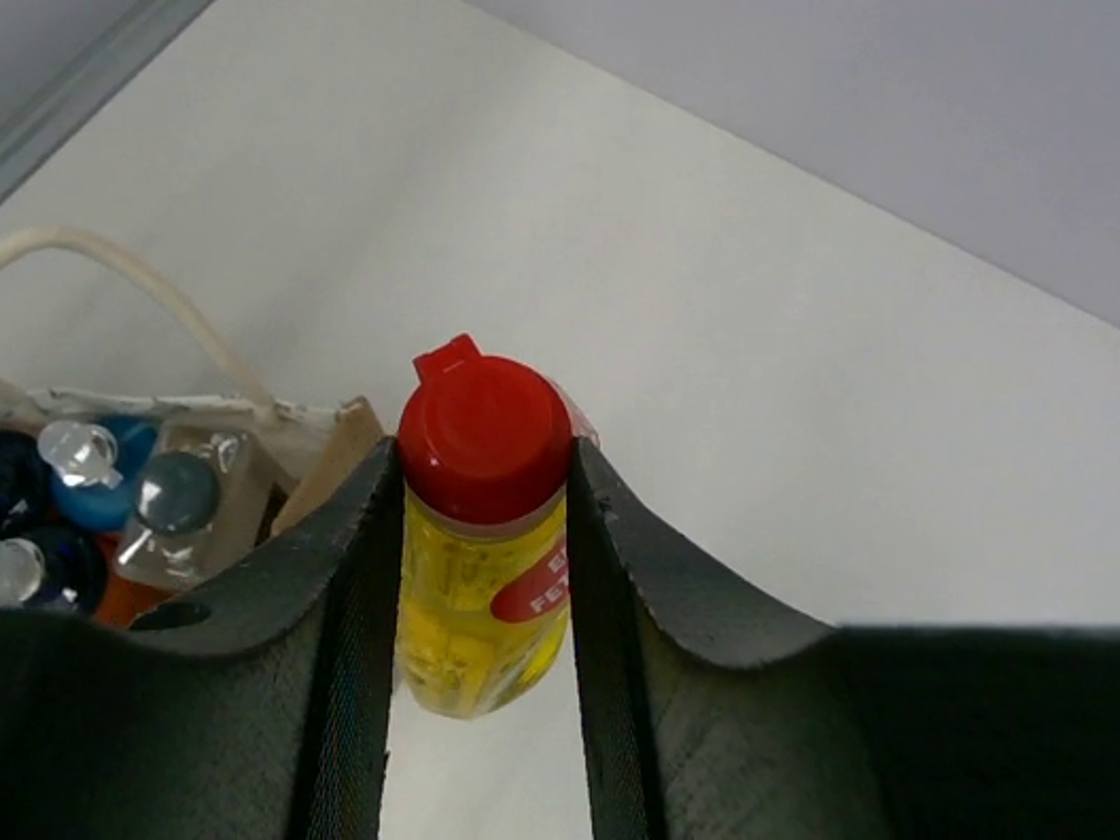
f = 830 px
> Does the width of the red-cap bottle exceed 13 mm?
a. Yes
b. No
a. Yes
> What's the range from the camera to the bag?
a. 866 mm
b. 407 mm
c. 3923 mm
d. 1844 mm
b. 407 mm
